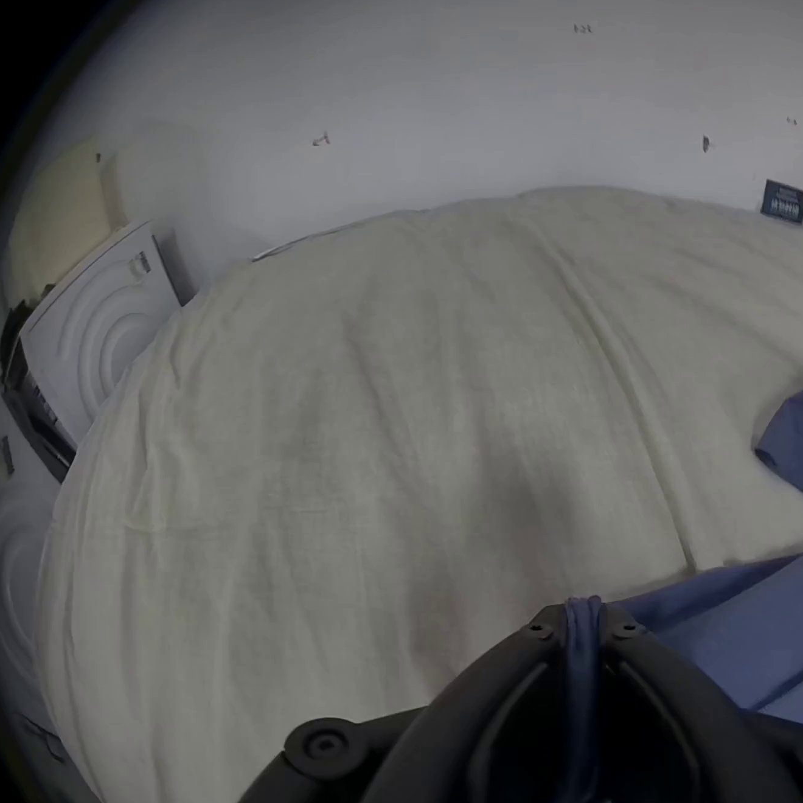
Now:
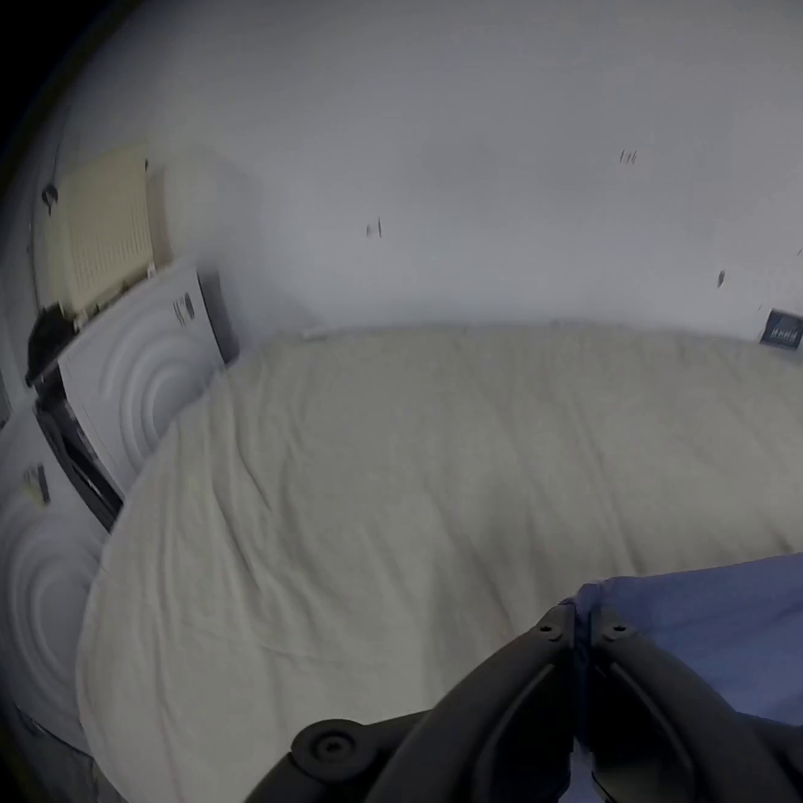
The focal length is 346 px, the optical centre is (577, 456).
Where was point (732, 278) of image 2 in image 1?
[718, 144]
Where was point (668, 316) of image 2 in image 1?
[653, 185]
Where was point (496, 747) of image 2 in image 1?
on the gripper
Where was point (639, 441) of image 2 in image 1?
[626, 252]
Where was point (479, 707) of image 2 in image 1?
on the gripper
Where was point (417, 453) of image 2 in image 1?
[342, 294]
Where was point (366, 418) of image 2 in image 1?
[297, 287]
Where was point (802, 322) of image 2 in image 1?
[802, 196]
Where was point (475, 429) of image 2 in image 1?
[415, 262]
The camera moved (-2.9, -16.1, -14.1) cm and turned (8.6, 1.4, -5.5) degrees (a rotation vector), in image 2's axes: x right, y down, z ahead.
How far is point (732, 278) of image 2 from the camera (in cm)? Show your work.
Match in image 1: (718, 144)
Lens distortion: too large to triangulate
Depth ~ 89.4 cm
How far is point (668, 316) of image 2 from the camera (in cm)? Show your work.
Match in image 1: (653, 185)
Lens distortion: too large to triangulate
Depth ~ 96.9 cm
